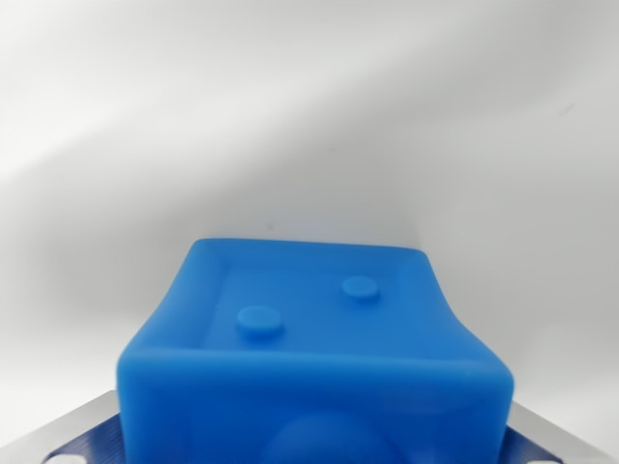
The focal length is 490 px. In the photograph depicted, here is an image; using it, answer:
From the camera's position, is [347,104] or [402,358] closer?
[402,358]

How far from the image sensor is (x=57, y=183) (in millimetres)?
112

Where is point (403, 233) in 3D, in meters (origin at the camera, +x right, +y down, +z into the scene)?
(0.020, 0.000, 0.115)

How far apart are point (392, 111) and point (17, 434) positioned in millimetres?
129

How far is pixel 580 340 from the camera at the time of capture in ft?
0.402

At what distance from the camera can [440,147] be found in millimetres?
109

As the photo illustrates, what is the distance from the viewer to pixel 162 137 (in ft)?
0.356

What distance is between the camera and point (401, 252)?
0.111 metres

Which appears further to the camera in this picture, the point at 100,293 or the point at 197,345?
the point at 100,293

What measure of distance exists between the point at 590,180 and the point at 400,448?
0.075 m

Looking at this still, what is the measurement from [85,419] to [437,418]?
0.058 m

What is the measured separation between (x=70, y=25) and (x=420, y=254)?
89 mm

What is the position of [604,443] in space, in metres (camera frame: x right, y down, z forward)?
(0.077, 0.056, 0.131)

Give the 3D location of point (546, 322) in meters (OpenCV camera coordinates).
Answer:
(0.056, 0.022, 0.121)

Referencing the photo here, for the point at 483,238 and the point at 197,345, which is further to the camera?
the point at 483,238

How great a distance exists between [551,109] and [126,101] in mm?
92

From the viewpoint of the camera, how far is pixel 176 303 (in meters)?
0.084

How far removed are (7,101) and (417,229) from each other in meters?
0.095

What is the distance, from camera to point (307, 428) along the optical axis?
0.234 ft

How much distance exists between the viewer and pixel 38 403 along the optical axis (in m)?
0.130

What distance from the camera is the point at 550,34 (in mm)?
101
